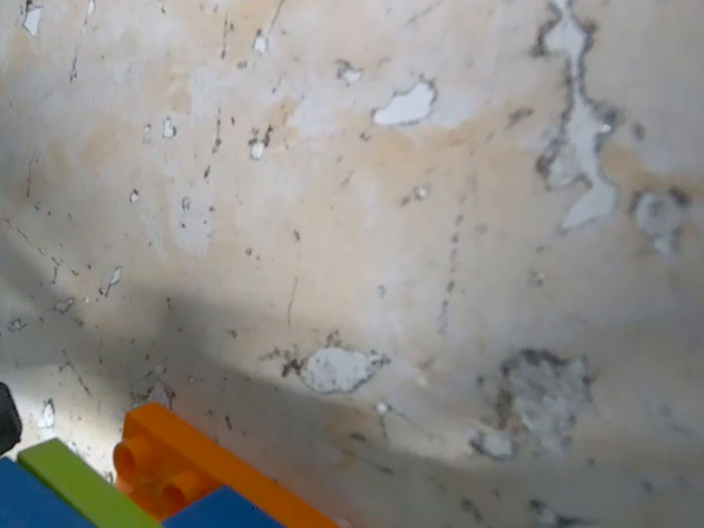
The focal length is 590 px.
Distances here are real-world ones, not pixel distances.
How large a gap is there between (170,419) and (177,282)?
0.096 feet

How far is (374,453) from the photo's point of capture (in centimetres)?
11.1

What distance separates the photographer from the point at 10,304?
6.38 inches

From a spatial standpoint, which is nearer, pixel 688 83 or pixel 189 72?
pixel 688 83

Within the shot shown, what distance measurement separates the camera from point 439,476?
0.347 ft

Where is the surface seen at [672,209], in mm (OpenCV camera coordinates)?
(40, -6, 90)

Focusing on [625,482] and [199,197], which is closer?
[625,482]

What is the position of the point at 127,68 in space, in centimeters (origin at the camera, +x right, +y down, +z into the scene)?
(-5.1, -4.2, 13.1)

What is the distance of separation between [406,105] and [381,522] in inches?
2.73

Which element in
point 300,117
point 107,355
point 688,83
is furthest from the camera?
point 107,355

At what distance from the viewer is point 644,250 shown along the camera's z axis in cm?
9.1

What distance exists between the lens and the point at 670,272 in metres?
0.090

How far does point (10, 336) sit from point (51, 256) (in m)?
0.035

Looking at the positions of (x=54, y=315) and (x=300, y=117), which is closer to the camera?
(x=300, y=117)

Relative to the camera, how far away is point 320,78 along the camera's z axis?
110 millimetres

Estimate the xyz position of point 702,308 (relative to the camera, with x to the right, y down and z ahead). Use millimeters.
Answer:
(44, 6, 89)

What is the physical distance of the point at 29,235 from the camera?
0.505 feet

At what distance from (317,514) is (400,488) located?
0.018 m

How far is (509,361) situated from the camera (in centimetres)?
10.0

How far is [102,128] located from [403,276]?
8.1cm

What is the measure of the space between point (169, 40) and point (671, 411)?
108 mm

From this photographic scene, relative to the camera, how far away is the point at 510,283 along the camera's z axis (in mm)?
99

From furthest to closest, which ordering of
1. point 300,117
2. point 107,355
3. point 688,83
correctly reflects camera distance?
point 107,355
point 300,117
point 688,83
